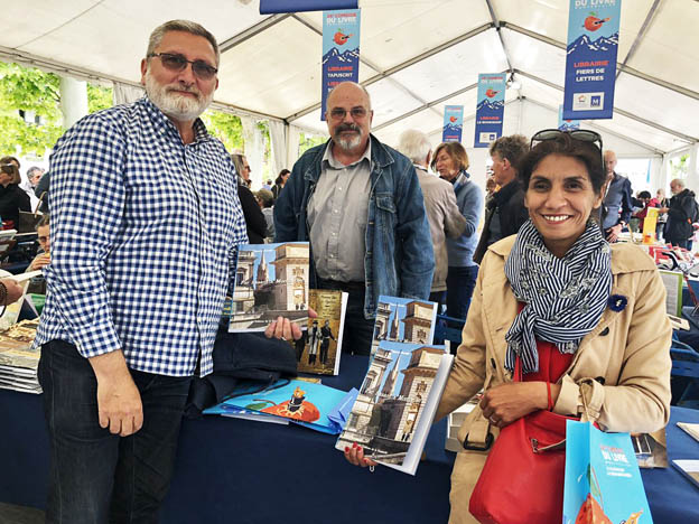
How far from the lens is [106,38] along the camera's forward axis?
659 centimetres

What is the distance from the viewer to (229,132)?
15.0m

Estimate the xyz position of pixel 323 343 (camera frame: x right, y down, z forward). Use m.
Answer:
(-0.11, 0.33, 1.91)

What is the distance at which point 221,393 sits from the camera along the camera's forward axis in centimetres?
153

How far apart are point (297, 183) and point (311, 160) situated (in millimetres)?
133

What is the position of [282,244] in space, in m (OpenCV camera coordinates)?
(-0.21, -0.06, 1.52)

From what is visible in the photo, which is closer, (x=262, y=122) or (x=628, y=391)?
(x=628, y=391)

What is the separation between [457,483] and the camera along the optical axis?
1.23 m

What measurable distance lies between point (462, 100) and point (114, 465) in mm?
18625

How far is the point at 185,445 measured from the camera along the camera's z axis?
157 centimetres

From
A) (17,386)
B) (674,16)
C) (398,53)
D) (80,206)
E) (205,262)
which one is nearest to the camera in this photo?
(80,206)

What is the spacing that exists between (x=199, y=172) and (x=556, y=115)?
22.5 meters

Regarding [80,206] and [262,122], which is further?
[262,122]

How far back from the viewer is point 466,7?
32.4 ft

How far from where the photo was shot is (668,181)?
62.6 ft

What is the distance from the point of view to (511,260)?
1312mm

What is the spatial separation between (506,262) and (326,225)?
43.9 inches

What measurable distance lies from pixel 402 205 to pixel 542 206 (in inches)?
40.3

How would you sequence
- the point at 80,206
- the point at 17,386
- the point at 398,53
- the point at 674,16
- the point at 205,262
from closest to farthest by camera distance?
the point at 80,206
the point at 205,262
the point at 17,386
the point at 674,16
the point at 398,53

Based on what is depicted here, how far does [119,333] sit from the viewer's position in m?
1.22

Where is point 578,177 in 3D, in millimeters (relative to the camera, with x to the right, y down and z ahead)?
(602, -222, 1255)

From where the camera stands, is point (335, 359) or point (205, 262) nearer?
point (205, 262)

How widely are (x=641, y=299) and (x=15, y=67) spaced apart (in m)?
12.9
